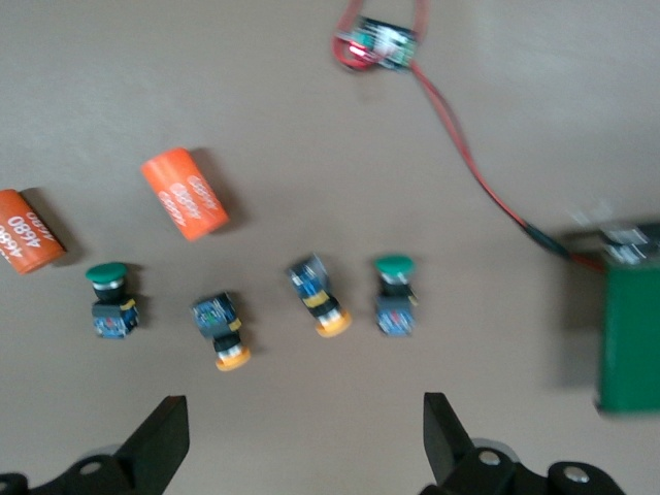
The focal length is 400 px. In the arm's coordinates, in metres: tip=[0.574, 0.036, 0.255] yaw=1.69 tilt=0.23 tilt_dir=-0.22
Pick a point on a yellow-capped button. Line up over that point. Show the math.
Yellow-capped button: at (223, 330)
Where the gripper would land: (341, 235)
Gap right in the picture ≈ -0.125 m
Gap up in the picture ≈ -0.095 m
Picture right, in the arm's axes = (cos(yaw), sin(yaw)) = (cos(1.69), sin(1.69)) = (-0.119, 0.993)
Picture up, in the arm's axes = (-sin(yaw), cos(yaw)) = (-0.993, -0.119)
Move = gap right × picture right + gap up × picture up = -0.125 × (-0.119, 0.993) + (-0.095) × (-0.993, -0.119) = (0.109, -0.113) m
Target = tip + move = (0.574, 0.036) + (0.109, -0.113) = (0.683, -0.077) m
Distance to move = √(0.109² + (-0.113)²) = 0.157 m
Lined up to begin with (within 0.02 m)? 0.157 ≥ 0.02, so no
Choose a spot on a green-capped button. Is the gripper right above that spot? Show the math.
Green-capped button: at (109, 298)
Where the gripper would land: (341, 235)
Gap right in the picture ≈ -0.248 m
Gap up in the picture ≈ -0.061 m
Picture right, in the arm's axes = (cos(yaw), sin(yaw)) = (cos(1.69), sin(1.69)) = (-0.119, 0.993)
Picture up, in the arm's axes = (-sin(yaw), cos(yaw)) = (-0.993, -0.119)
Move = gap right × picture right + gap up × picture up = -0.248 × (-0.119, 0.993) + (-0.061) × (-0.993, -0.119) = (0.090, -0.239) m
Target = tip + move = (0.574, 0.036) + (0.090, -0.239) = (0.664, -0.203) m
Distance to move = √(0.090² + (-0.239)²) = 0.255 m
Lined up (within 0.02 m)? 0.255 ≥ 0.02, so no
